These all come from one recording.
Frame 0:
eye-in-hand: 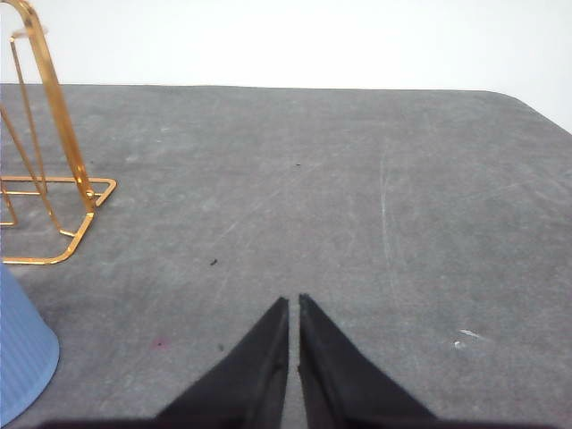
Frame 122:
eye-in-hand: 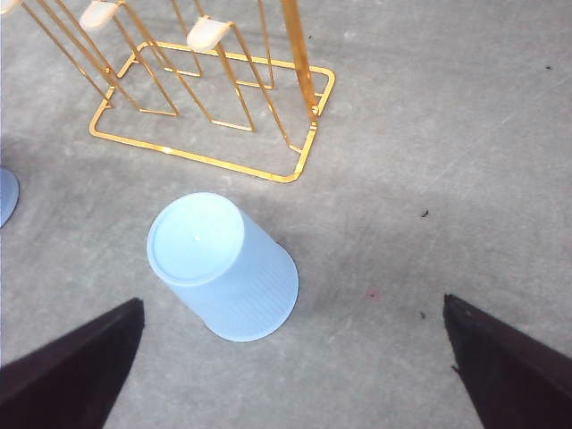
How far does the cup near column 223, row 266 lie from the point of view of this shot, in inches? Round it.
9 inches
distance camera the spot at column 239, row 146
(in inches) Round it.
15 inches
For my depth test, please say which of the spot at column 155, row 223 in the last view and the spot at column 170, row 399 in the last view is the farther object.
the spot at column 170, row 399 in the last view
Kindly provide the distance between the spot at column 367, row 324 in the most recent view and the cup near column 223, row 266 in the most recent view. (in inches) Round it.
5 inches
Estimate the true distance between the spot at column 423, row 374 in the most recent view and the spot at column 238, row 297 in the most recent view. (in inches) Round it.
6 inches
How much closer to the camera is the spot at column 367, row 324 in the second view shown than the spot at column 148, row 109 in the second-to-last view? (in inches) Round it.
12 inches
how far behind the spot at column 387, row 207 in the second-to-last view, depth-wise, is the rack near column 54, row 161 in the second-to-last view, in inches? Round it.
2 inches
